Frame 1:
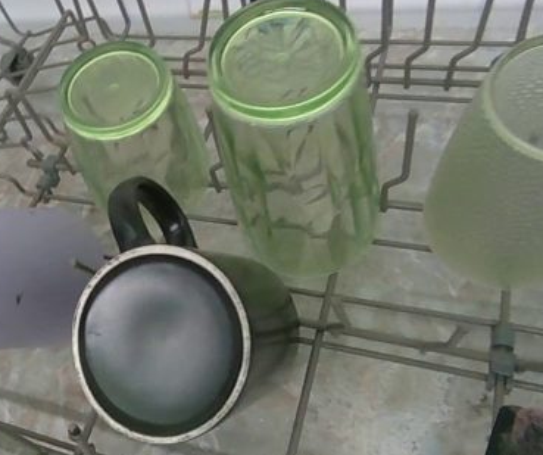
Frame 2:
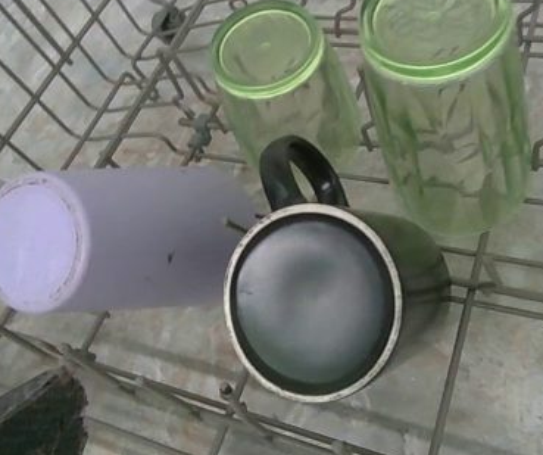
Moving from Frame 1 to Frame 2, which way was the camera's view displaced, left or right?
Left
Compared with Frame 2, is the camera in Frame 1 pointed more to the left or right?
Right
